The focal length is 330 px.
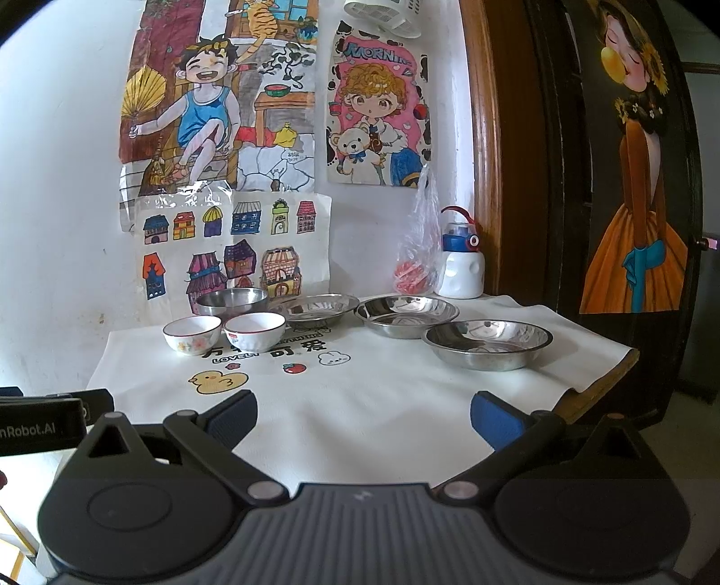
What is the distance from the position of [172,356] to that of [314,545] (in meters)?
0.47

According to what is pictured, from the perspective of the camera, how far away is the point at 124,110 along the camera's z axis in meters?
0.40

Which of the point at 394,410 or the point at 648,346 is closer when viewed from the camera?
the point at 394,410

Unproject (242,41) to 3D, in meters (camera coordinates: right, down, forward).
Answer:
(-0.239, -0.537, 0.462)

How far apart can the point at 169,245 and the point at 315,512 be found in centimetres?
60.7

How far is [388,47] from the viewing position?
0.60 meters

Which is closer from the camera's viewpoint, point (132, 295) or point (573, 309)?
point (132, 295)

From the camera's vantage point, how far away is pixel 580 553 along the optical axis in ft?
0.11

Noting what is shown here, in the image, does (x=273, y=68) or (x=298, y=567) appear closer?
(x=298, y=567)

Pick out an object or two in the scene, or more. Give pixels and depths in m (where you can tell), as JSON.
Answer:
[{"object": "desk", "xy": [360, 405], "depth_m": 0.325}, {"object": "deeper steel bowl", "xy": [233, 302]}]

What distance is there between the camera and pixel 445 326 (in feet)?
1.51

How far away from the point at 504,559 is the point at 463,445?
0.24 meters

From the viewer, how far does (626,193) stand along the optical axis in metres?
0.76

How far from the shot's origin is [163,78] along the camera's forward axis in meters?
0.42

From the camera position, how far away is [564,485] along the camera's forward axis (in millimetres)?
50

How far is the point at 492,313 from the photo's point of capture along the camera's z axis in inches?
23.38

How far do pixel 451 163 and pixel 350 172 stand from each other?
11.37 inches

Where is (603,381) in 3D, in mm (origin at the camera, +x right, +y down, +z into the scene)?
(304, 87, 336)
